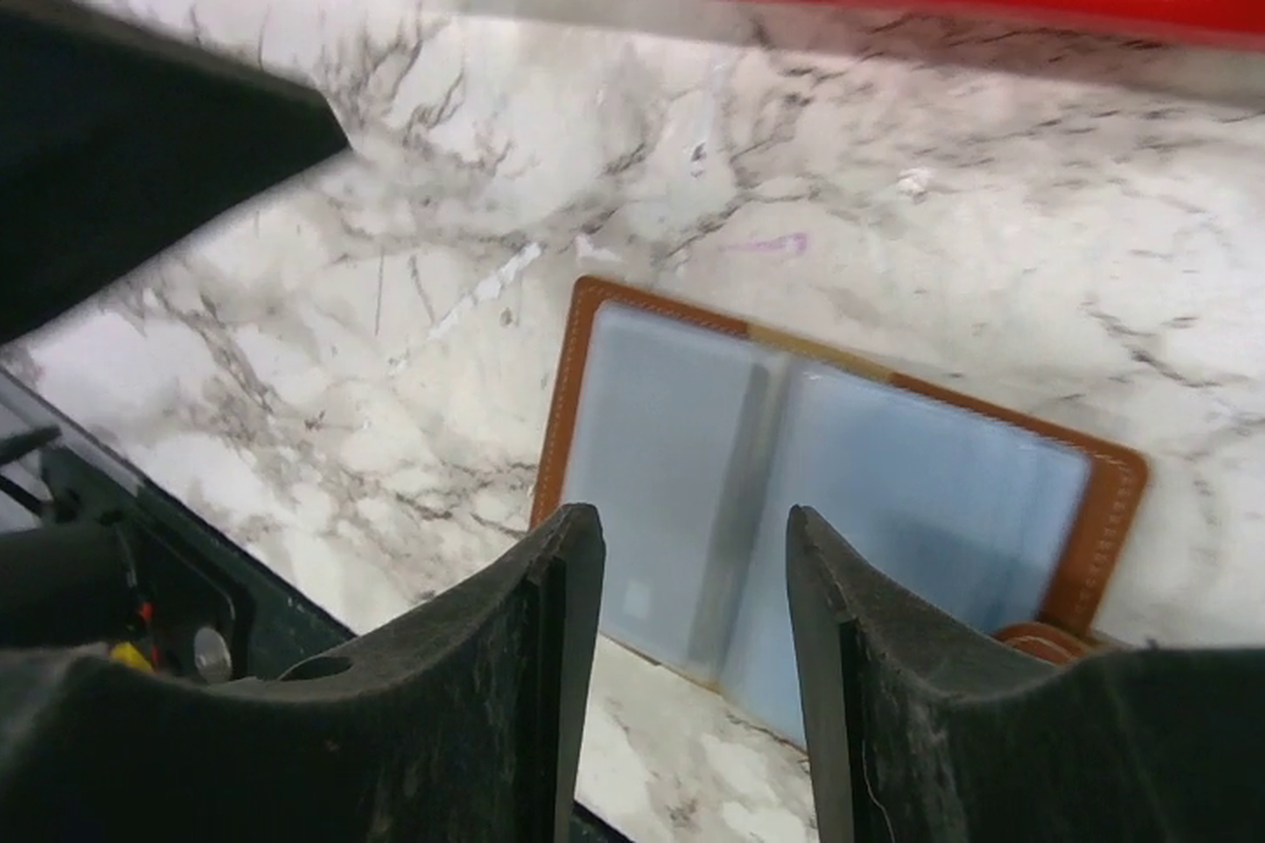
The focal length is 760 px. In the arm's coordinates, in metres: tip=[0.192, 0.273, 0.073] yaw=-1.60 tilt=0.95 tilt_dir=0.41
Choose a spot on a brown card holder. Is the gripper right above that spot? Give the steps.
Brown card holder: at (1120, 466)
Where the gripper would land: (801, 491)
Error right in the picture ~ 0.071 m
Error up in the picture ~ 0.009 m
Picture right, in the arm's axes = (cos(yaw), sin(yaw)) = (cos(-1.60), sin(-1.60)) = (-0.029, -1.000)
Picture up, in the arm's axes = (-sin(yaw), cos(yaw)) = (1.000, -0.029)
Move = error right * picture right + error up * picture up = 0.071 * (-0.029, -1.000) + 0.009 * (1.000, -0.029) = (0.007, -0.071) m
Goal = tip + move = (0.192, 0.273) + (0.007, -0.071) = (0.199, 0.202) m
Distance to move = sqrt(0.007**2 + (-0.071)**2) = 0.071 m
Lined up (within 0.02 m)? 0.071 >= 0.02, so no
